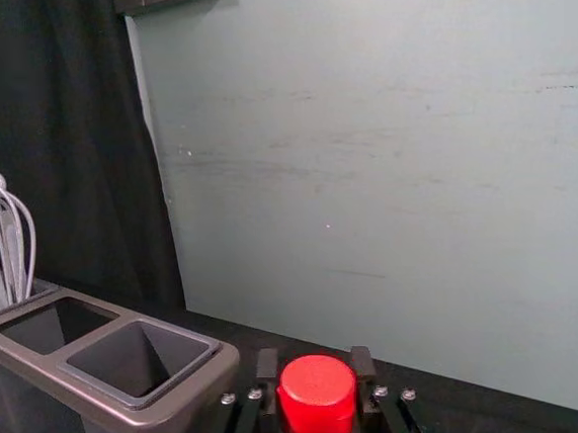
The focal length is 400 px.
Question: Report the depth value at the spot at [216, 77]. Answer in a sentence.
Answer: It's roughly 0.764 m from the lens.

Question: Report the depth value at the spot at [437, 173]. Answer in a sentence.
Answer: It's roughly 0.624 m from the lens.

Question: Report the depth value at the spot at [348, 265]. Answer in a sentence.
Answer: It's roughly 0.756 m from the lens.

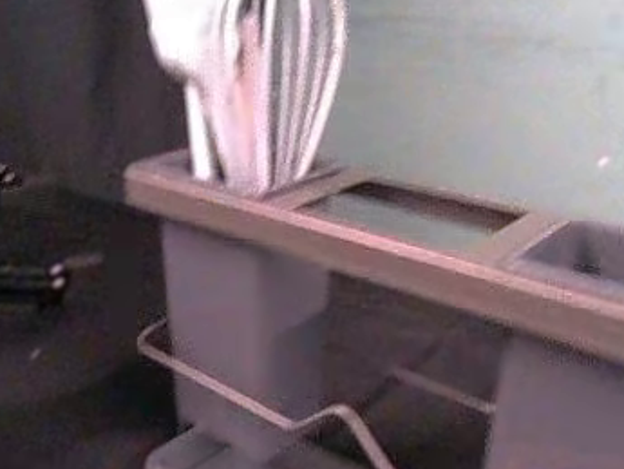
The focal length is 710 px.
Question: Report the depth value at the spot at [445, 38]. Answer in a sentence.
Answer: It's roughly 0.791 m from the lens.

Question: Report the depth value at the spot at [623, 428]. Answer in a sentence.
Answer: It's roughly 0.193 m from the lens.

Question: Report the depth value at the spot at [373, 19]. Answer in a sentence.
Answer: It's roughly 0.829 m from the lens.

